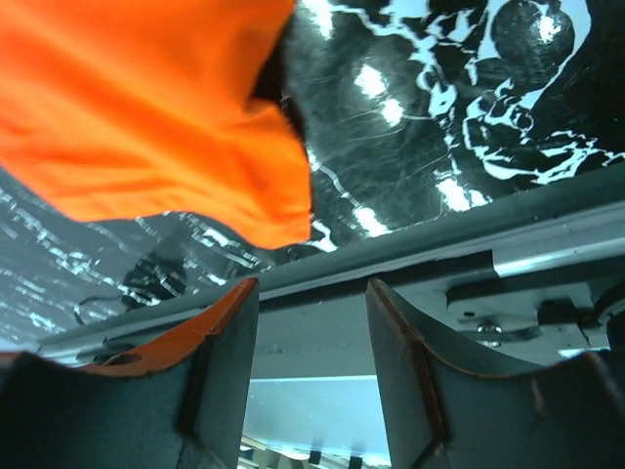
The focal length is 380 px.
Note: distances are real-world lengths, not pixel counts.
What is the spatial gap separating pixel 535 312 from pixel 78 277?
1.180ft

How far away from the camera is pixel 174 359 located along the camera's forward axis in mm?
74

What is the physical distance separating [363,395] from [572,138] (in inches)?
13.62

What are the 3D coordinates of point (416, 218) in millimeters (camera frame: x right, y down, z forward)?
(47, -10, 180)

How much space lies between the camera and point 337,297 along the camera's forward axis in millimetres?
257

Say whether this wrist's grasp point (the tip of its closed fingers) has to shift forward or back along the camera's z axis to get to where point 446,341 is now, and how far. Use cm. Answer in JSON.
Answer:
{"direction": "back", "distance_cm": 6.3}

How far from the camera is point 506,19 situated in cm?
10.7

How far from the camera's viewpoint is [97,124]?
0.543 feet

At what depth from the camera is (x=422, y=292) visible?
8.92 inches

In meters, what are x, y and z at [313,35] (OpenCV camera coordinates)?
(-0.001, -0.066, 0.124)

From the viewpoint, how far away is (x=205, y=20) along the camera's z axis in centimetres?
11.7

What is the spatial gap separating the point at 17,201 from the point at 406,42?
0.905 feet

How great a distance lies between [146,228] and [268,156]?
0.123 m

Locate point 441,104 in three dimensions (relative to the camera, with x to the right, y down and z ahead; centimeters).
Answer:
(4.4, -4.7, 13.2)

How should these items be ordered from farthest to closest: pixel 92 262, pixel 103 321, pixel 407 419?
pixel 103 321 > pixel 92 262 > pixel 407 419

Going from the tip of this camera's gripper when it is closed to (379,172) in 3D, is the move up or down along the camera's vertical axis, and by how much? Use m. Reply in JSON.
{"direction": "up", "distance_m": 0.048}

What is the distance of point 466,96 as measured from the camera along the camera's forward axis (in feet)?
0.419

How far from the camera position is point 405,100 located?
0.134 m

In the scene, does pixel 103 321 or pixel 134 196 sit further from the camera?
pixel 103 321

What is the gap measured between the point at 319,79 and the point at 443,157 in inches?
2.23

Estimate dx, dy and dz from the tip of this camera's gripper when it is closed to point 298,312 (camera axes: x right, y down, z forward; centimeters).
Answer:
(-1.2, 3.6, 13.9)

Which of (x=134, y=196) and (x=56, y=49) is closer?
(x=56, y=49)

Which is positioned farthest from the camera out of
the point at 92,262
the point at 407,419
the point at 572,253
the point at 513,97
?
the point at 92,262

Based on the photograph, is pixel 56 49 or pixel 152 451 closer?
pixel 152 451

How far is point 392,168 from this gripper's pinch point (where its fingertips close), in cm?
6.0

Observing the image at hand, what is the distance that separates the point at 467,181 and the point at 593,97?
0.163 ft

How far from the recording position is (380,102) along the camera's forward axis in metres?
0.137
